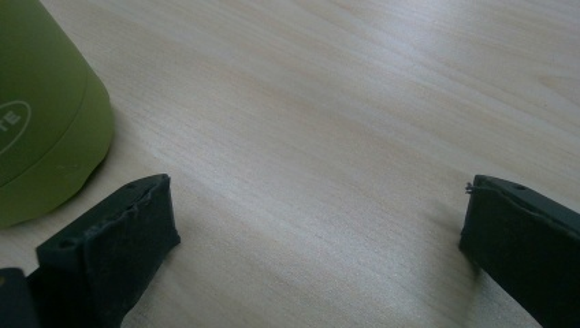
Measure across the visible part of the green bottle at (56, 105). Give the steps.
Physical size ≈ 5.5 cm
Endpoints: (56, 23), (56, 205)
Size in pixels = 205 - 23 = 182 px
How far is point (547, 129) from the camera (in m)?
0.117
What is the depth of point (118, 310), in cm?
6.1
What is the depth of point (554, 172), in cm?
10.9
